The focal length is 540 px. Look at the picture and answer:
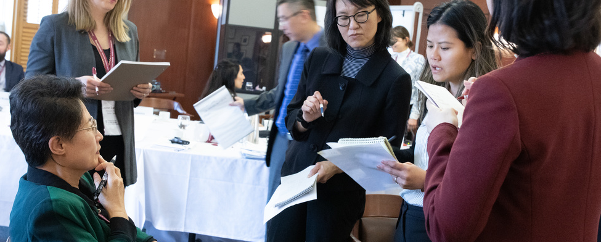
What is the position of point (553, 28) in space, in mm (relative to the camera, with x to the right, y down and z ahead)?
(406, -149, 874)

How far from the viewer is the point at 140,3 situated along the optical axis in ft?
27.6

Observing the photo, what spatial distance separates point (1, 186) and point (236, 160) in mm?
1367

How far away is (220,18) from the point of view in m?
8.40

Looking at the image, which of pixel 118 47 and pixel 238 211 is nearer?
pixel 118 47

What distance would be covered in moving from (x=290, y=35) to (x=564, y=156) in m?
1.85

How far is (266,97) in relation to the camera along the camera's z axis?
3047mm

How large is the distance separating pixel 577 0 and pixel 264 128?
346 cm

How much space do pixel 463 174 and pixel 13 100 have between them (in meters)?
1.11

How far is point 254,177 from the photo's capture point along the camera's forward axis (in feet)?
10.2

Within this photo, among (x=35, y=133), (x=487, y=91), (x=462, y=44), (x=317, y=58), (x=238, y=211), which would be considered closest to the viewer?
(x=487, y=91)

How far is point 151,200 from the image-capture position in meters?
3.17

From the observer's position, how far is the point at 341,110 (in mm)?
1929

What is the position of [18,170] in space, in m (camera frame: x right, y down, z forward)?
(-1.62, 0.29, 3.09)

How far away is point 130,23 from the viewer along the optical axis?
8.73 feet

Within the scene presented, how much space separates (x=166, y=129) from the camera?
13.0ft

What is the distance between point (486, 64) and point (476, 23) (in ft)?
0.43

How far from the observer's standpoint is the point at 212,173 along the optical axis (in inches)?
123

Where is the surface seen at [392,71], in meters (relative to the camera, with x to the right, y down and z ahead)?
(0.33, -0.17, 1.92)

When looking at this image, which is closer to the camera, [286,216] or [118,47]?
[286,216]

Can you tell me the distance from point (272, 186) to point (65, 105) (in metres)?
1.37

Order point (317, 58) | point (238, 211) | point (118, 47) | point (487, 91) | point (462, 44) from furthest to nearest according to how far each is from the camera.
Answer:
point (238, 211), point (118, 47), point (317, 58), point (462, 44), point (487, 91)

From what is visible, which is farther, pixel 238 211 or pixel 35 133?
pixel 238 211
